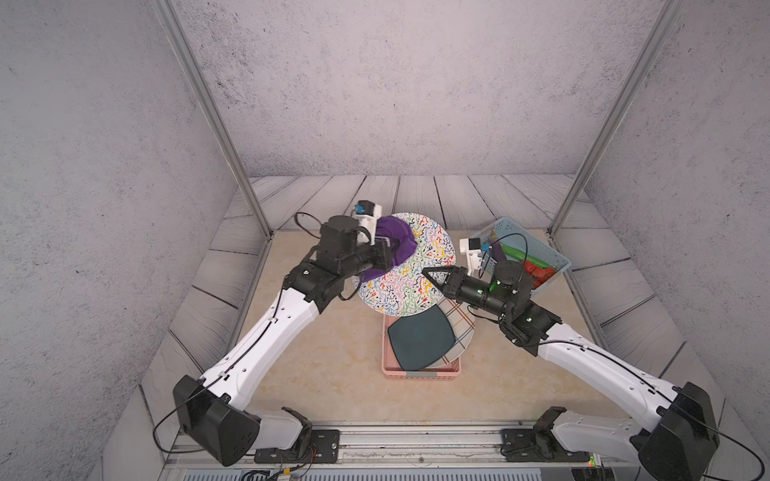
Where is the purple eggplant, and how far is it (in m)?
(497, 252), 1.142 m
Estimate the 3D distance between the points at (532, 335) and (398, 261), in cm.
31.4
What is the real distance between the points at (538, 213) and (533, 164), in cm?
24.3
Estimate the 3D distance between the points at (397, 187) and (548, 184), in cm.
55.6
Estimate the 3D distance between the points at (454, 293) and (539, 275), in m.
0.55
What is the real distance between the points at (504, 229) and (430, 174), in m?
0.37
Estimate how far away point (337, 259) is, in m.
0.54
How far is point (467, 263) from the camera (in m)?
0.65
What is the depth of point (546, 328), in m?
0.54
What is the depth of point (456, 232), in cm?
126.4
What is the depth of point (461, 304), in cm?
90.0
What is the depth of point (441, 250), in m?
0.71
